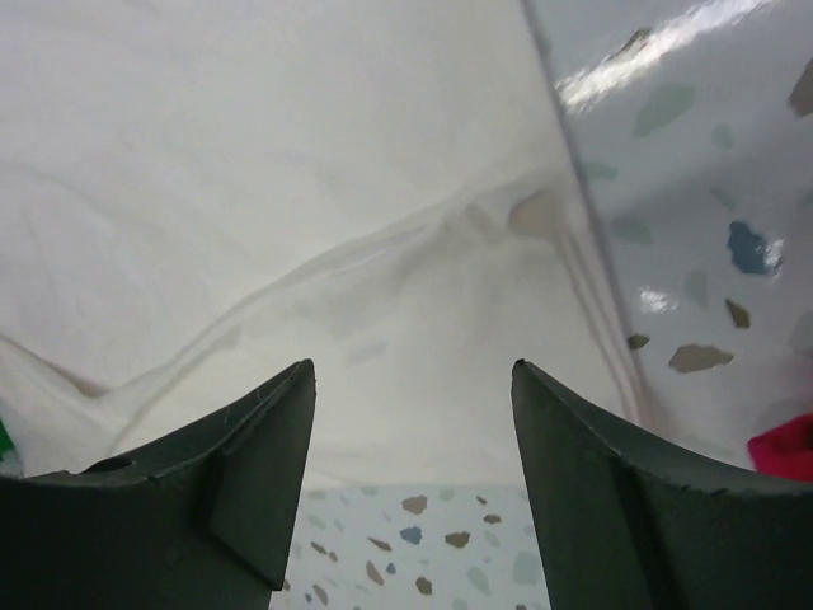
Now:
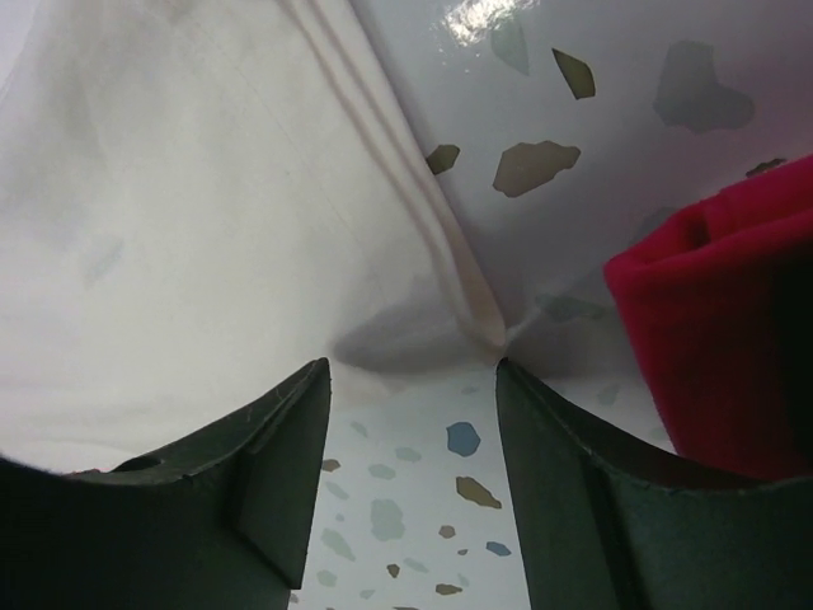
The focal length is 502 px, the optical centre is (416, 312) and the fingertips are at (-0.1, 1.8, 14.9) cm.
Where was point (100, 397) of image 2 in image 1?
[327, 440]
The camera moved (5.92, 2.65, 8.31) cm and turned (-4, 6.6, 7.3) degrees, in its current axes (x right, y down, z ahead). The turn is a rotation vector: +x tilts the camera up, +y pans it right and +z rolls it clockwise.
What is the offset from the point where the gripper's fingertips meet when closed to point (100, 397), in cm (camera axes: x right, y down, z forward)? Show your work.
Same point in image 1: (327, 440)
Lens distortion: small
Corrected for the turn = (327, 440) rotated by (4, -6.6, -7.3) degrees = (283, 420)
Shift in x = 283 - 100 = 183 px
Pixels from centre = 283 - 416 = -133 px
Depth = (focal length × move right - pixels from centre × move ahead) / shift = (502 × 5.92 - (-133) × 8.31) / 183 = (2971.84 - (-1105.23)) / 183 = 4077.07 / 183 = 22.3 cm
Right of the camera ≈ -14.2 cm
Down from the camera ≈ 3.8 cm
From the fingertips = (right, down, depth) - fingertips = (-14.2, 3.8, 22.3) - (-0.1, 1.8, 14.9) = (-14.1, 2.0, 7.4) cm
Between the fingers? no
